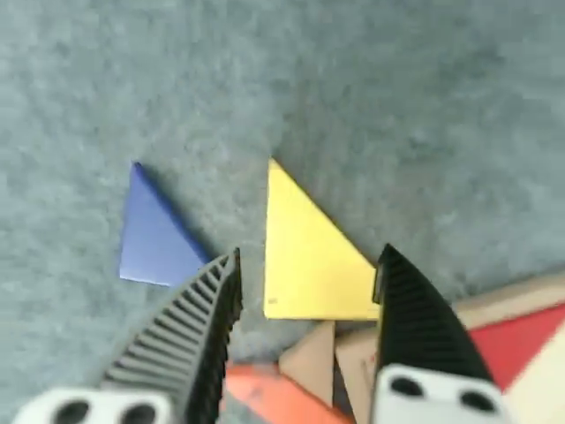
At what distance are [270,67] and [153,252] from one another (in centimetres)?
8.7

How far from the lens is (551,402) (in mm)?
209

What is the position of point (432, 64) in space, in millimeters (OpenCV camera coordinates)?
(59, -58, 157)

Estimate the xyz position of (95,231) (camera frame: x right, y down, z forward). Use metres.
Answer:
(-0.078, 0.008, 0.168)

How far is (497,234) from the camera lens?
179 millimetres

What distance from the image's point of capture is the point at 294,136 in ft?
0.531

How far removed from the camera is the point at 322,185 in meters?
0.168

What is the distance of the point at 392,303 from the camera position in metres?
0.101

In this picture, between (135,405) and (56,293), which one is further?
(56,293)

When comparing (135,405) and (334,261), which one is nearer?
(135,405)

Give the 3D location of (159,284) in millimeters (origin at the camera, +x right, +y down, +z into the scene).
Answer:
(-51, 30, 167)

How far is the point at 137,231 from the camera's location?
0.160m

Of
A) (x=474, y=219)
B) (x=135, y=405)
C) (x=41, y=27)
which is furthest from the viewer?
(x=474, y=219)

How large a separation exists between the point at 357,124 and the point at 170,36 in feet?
0.259

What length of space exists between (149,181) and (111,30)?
0.057m

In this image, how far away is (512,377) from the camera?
190 mm

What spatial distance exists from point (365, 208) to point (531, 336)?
0.326 ft

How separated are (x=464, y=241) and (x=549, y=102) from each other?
66 millimetres

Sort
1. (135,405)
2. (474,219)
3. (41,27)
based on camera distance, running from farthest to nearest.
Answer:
1. (474,219)
2. (41,27)
3. (135,405)

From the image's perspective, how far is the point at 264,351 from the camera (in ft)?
0.624

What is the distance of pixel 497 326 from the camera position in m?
0.182

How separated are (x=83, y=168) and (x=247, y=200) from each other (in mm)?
67

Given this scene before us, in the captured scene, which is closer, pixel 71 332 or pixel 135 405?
pixel 135 405
